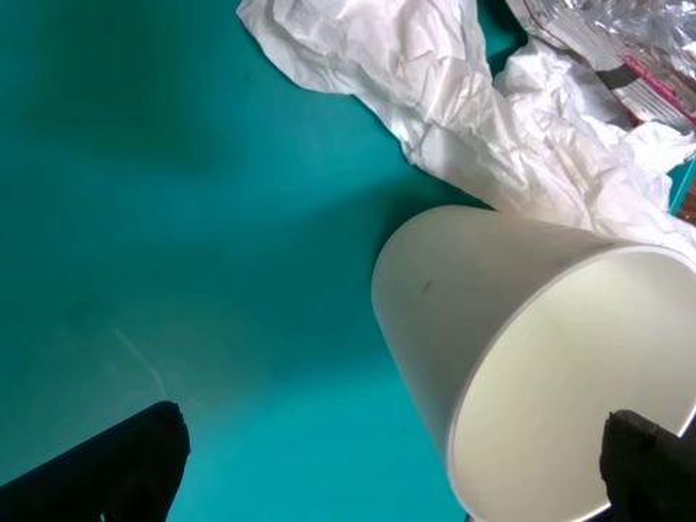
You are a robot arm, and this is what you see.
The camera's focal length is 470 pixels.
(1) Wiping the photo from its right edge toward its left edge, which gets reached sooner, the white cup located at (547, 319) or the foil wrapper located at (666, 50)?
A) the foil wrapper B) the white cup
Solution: A
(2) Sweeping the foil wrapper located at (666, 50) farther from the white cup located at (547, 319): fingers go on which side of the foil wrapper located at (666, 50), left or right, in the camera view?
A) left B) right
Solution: A
